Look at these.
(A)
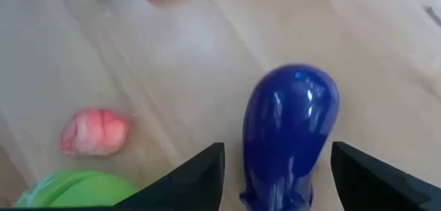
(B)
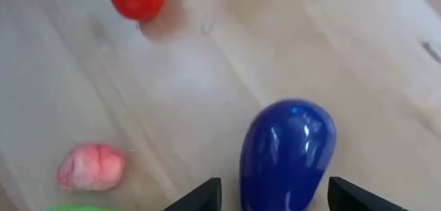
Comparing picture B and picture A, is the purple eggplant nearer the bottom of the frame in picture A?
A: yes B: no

B: no

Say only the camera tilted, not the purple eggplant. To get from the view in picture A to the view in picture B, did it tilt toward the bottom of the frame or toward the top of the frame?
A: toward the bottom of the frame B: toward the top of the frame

B: toward the top of the frame

